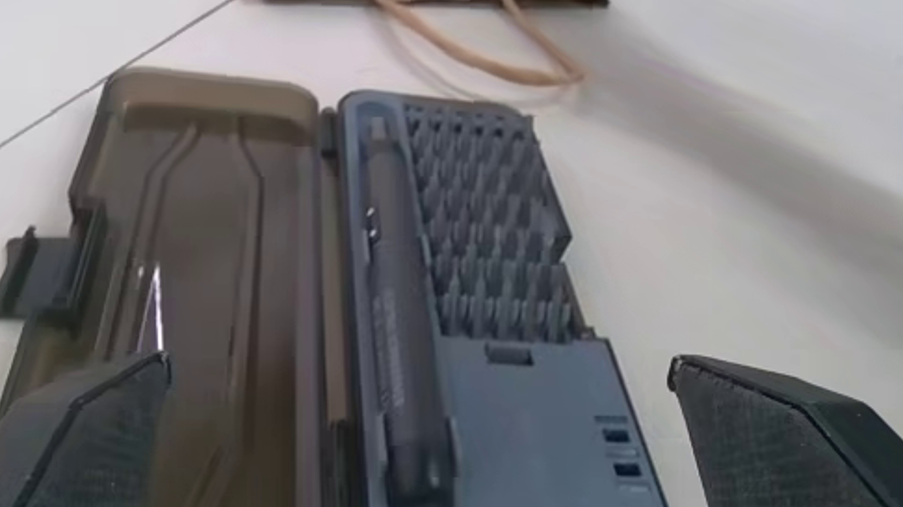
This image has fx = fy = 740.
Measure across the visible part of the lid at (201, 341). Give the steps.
Real span ~ 8.2 cm
Edge pixels: (20, 346), (323, 339)
Span in pixels = sqrt((323 - 20)**2 + (346 - 339)**2) = 303 px
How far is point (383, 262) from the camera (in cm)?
21.5
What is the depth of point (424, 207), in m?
0.244
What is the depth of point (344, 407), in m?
0.191
